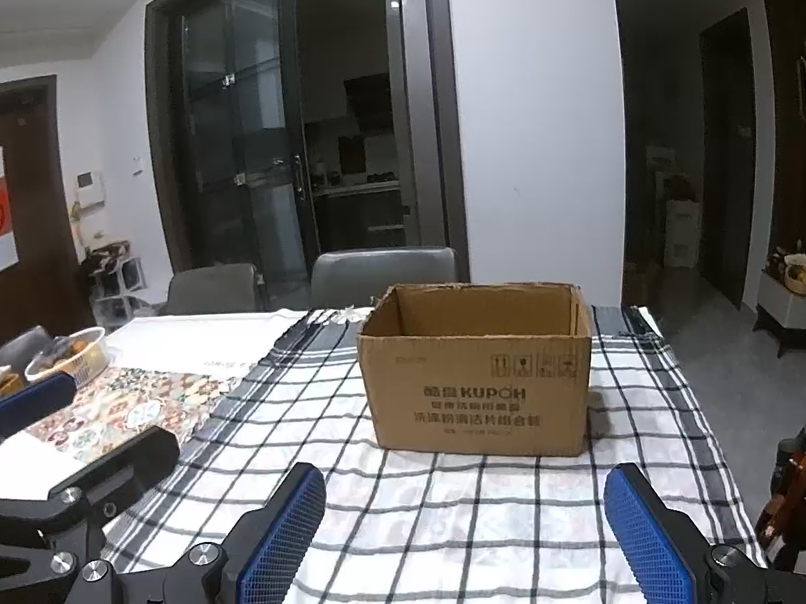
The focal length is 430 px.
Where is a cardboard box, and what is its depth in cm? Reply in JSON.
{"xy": [464, 366], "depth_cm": 41.3}
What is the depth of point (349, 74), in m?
3.144
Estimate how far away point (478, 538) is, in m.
0.367
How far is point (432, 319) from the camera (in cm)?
55.6
